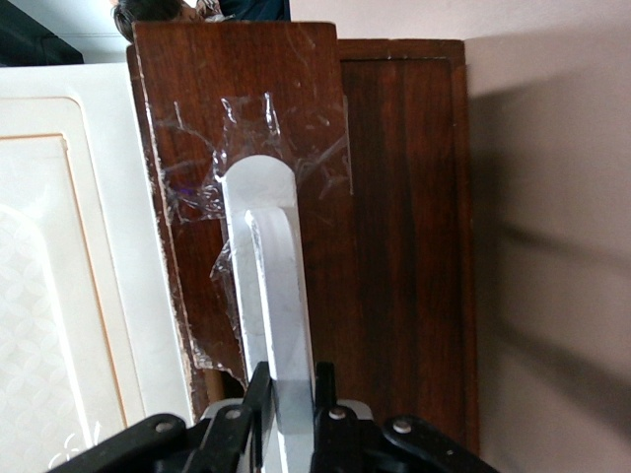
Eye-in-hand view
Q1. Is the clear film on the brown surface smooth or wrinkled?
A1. Wrinkled.

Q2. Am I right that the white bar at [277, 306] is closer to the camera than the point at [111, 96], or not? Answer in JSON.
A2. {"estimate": true}

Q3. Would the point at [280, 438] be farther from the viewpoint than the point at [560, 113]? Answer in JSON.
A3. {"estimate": false}

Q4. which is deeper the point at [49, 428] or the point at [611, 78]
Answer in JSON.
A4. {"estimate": "point at [49, 428]"}

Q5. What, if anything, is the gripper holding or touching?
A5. The gripper is holding a white, bar-shaped handle.

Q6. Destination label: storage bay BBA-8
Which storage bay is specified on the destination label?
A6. Bay BBA-8

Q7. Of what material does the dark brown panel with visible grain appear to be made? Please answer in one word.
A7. Wood

